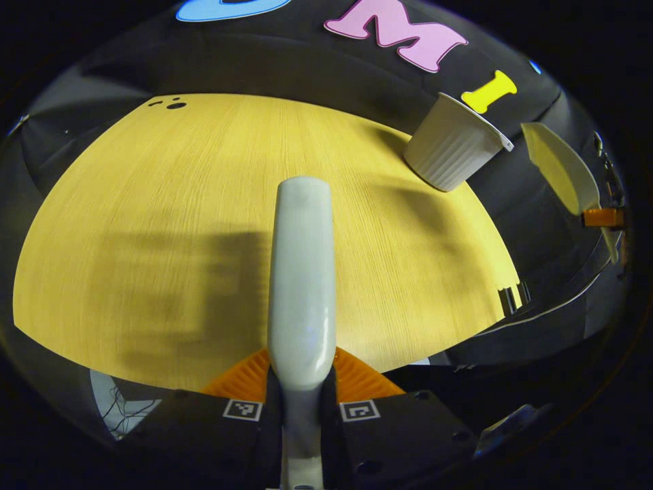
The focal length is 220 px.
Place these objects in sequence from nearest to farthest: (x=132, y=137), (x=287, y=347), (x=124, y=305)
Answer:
(x=287, y=347) → (x=124, y=305) → (x=132, y=137)

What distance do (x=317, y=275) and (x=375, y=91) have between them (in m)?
0.671

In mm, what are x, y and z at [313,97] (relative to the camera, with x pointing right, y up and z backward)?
(-18, 481, -492)

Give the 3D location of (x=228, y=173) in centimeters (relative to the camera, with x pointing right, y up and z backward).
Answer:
(-13.1, 11.2, -26.1)

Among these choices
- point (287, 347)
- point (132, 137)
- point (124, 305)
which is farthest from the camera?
point (132, 137)

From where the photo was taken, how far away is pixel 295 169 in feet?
1.004

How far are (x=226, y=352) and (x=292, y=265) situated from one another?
0.124 meters

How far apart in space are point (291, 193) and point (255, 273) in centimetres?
11.1

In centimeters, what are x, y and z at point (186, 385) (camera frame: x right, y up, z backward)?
(-11.8, -14.1, -12.2)

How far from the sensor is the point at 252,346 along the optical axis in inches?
6.56

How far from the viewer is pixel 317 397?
0.087 m

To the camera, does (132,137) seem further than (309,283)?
Yes

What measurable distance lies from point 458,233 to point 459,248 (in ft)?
0.161

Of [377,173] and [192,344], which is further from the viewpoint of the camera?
[377,173]

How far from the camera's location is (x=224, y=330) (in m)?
0.165

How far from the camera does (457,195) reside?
19.66 inches

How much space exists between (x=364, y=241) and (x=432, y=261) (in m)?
0.123

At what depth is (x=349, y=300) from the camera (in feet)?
0.728

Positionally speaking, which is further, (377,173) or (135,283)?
(377,173)

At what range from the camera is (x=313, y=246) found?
0.120m

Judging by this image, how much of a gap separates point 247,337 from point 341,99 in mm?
684

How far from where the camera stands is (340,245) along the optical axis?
255mm

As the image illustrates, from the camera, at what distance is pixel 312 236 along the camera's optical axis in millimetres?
123
